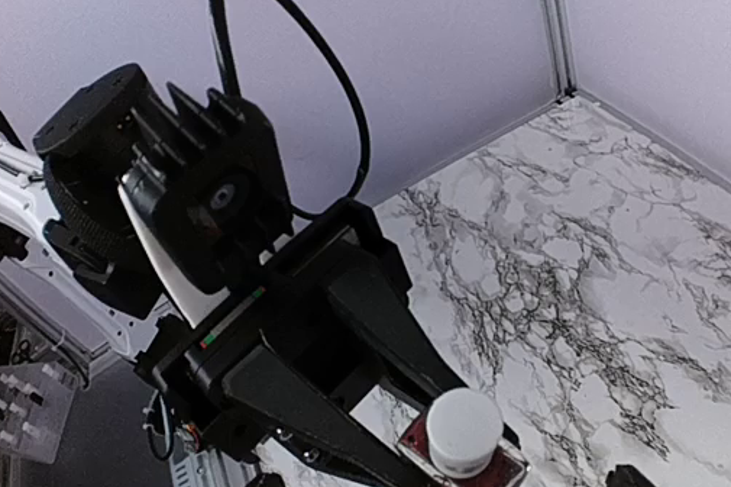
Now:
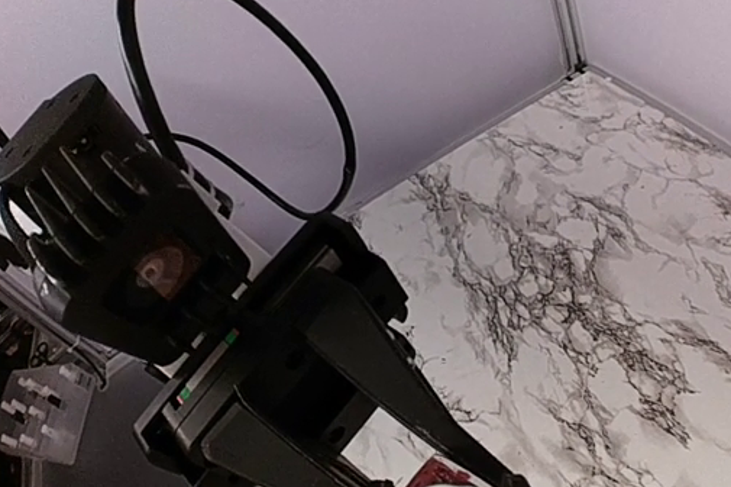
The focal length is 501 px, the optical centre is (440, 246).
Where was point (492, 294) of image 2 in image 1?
[479, 309]
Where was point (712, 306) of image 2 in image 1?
[692, 326]
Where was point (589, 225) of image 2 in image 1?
[575, 245]
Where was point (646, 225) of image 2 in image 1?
[630, 246]
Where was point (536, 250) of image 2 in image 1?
[522, 267]
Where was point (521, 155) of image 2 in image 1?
[510, 175]
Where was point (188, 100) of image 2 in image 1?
hidden
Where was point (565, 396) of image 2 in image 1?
[548, 409]
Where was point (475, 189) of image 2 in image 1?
[464, 206]
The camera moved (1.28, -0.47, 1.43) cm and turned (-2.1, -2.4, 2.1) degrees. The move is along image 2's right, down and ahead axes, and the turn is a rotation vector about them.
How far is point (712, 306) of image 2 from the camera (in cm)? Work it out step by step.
Match in image 1: (692, 326)
Lens distortion: too large to triangulate
Depth by eye ≈ 48.1 cm
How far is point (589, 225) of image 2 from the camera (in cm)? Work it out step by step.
Match in image 1: (575, 245)
Lens distortion: small
Corrected for the turn = (575, 245) rotated by (2.1, 2.4, -2.1) degrees = (597, 221)
Parallax in x = 597 - 589 = 8 px, too small to triangulate
Depth by eye ≈ 60.4 cm
